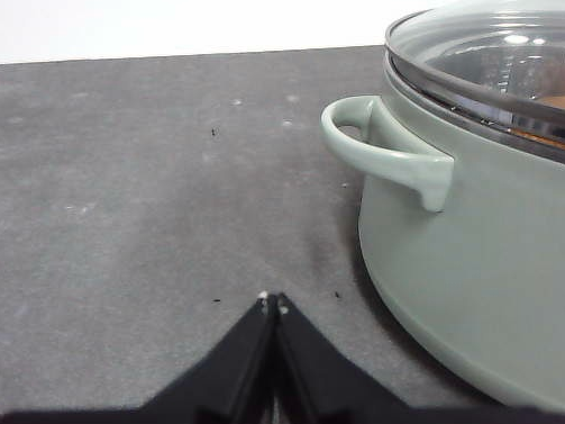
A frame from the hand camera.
[request] camera to pixel (275, 382) distance pls
A) 22.2 centimetres
B) 11.5 centimetres
[reply] B
[request] Pixel (459, 246) is how far from the camera?
A) 44.0 centimetres
B) 20.9 centimetres
[reply] B
[request] Can you estimate how far pixel (44, 27) is from pixel (275, 382)?
A) 33.6 centimetres
B) 158.2 centimetres
C) 72.9 centimetres
[reply] C
[request] Camera-to-pixel (172, 32) range?
A) 72.3 centimetres
B) 41.4 centimetres
[reply] A
[request] If you measured straight from pixel (459, 246) to pixel (494, 389) with a ruler, what would you get?
A) 4.2 centimetres
B) 10.7 centimetres
C) 6.7 centimetres
[reply] C
[request] Would you say pixel (304, 420) or pixel (140, 203) is farther from the camera?
A) pixel (140, 203)
B) pixel (304, 420)
[reply] A
[request] What's the range from the camera to pixel (494, 389)?
A) 5.0 centimetres
B) 22.3 centimetres
C) 10.6 centimetres
[reply] B
[request] What's the range from the camera to pixel (44, 27)?
A) 69.8 centimetres
B) 37.9 centimetres
C) 20.5 centimetres
[reply] A
